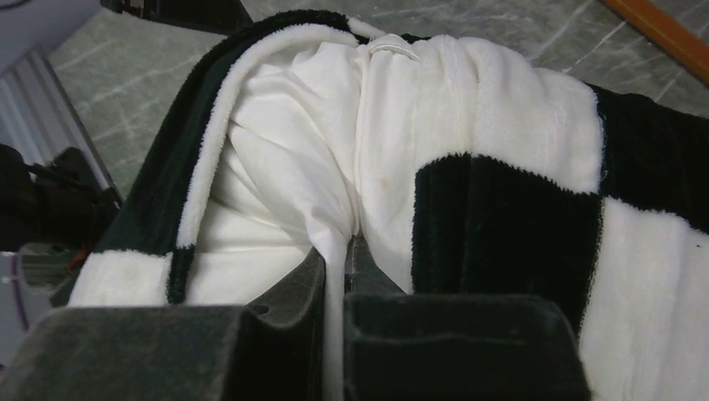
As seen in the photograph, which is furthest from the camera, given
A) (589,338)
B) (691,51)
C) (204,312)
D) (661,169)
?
(691,51)

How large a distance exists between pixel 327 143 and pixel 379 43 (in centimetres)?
5.9

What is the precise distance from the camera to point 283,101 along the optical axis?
16.2 cm

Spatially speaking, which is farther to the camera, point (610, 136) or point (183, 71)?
point (183, 71)

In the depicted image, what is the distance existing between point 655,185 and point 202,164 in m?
0.188

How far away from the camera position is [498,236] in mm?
129

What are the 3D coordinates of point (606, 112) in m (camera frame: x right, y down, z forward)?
(0.106, -0.037, 0.155)

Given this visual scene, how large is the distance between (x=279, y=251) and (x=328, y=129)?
5.6cm

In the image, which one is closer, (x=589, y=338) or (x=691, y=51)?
(x=589, y=338)

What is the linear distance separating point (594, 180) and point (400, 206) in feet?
0.258

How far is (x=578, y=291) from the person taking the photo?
0.130 metres

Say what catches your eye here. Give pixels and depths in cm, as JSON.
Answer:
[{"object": "checkered pillowcase", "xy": [502, 225], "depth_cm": 13.0}, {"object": "plain white pillow", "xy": [283, 167], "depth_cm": 14.3}]

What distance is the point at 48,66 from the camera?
51.0cm

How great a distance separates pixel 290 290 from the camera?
0.282 ft

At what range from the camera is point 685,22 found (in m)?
0.331

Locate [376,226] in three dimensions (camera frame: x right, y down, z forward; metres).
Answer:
(0.006, 0.011, 0.138)

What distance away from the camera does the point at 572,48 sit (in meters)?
0.351

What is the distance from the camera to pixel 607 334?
129mm
